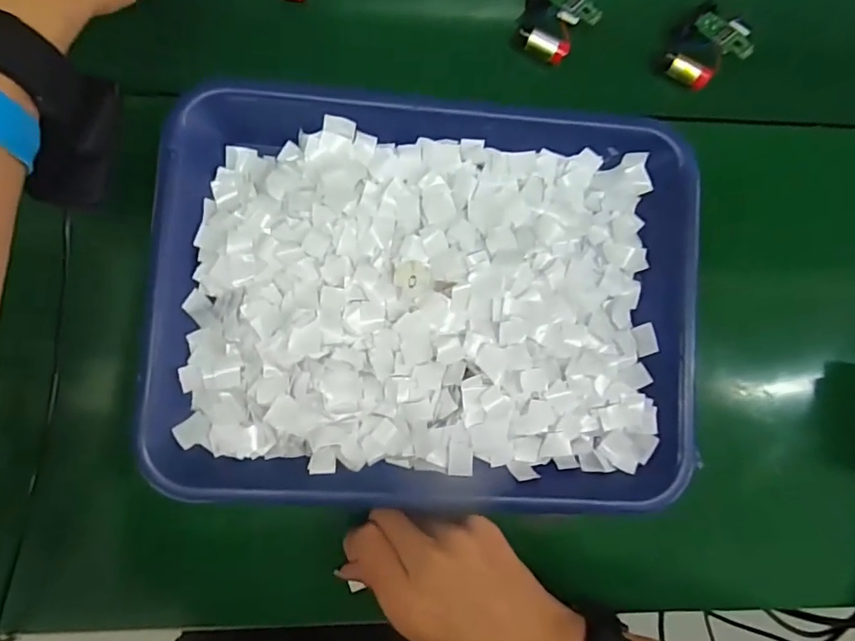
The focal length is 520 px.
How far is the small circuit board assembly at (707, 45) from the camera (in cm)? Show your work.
Endpoints: (669, 79), (738, 18)
Physical span ≈ 6.4 cm
Span in pixels = √((738 - 669)² + (79 - 18)²) = 92 px
Distance from the camera = focal length · physical span / span in pixels = 520 · 6.4 / 92 = 36.2 cm
